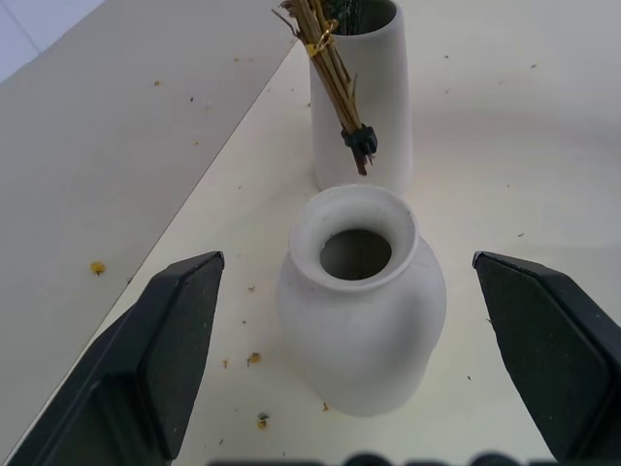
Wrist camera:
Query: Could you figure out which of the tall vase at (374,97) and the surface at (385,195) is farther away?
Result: the tall vase at (374,97)
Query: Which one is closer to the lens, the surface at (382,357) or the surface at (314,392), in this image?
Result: the surface at (382,357)
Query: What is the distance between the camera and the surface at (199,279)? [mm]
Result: 85 millimetres
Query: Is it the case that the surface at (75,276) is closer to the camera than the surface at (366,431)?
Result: no
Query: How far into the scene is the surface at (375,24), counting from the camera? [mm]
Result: 218 millimetres
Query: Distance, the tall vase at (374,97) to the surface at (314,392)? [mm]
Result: 178 millimetres
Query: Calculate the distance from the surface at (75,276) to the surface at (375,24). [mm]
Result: 289 millimetres
